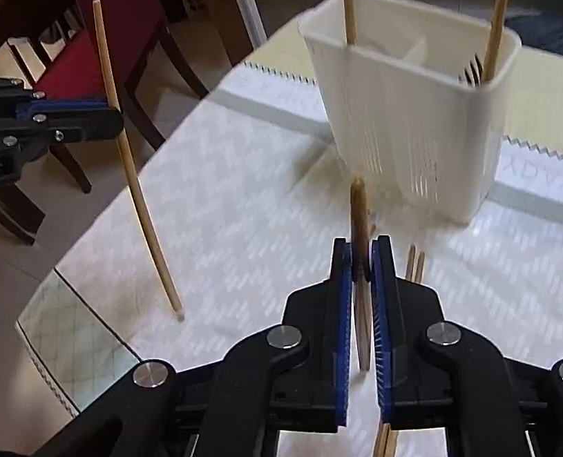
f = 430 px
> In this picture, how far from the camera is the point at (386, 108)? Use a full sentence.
Seen from the camera, the point at (386, 108) lies at a depth of 26.7 centimetres.
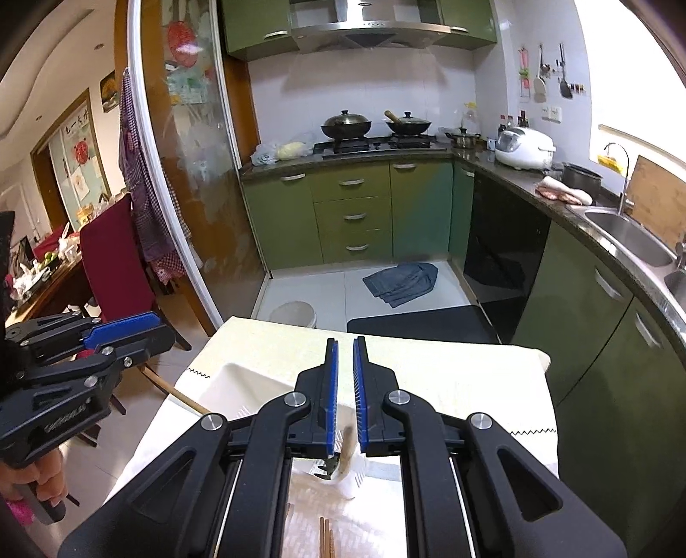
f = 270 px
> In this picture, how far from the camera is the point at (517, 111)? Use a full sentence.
Seen from the camera, the point at (517, 111) lies at a depth of 120.4 centimetres.
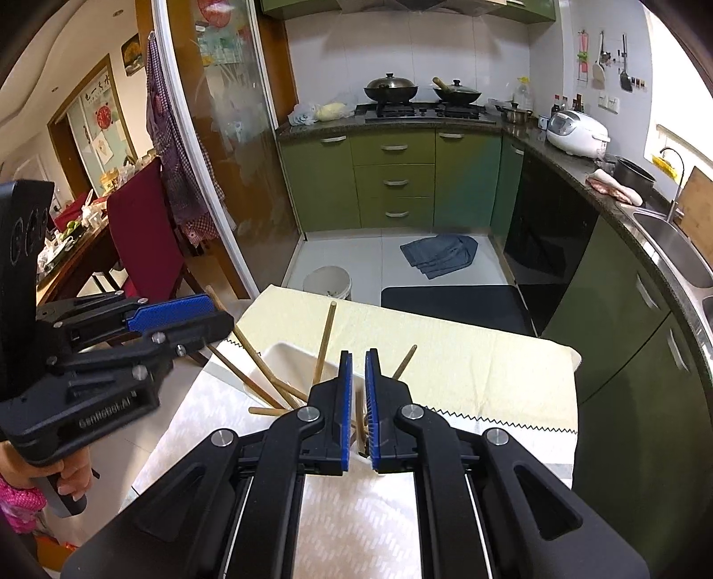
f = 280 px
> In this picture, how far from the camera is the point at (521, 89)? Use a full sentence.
Seen from the camera, the point at (521, 89) lies at a depth of 127.2 centimetres.
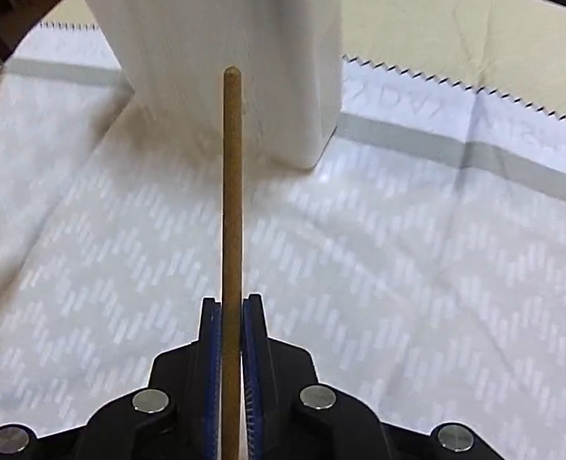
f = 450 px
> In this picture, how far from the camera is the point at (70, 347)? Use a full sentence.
Seen from the camera, the point at (70, 347) lies at a depth of 24.1 centimetres.
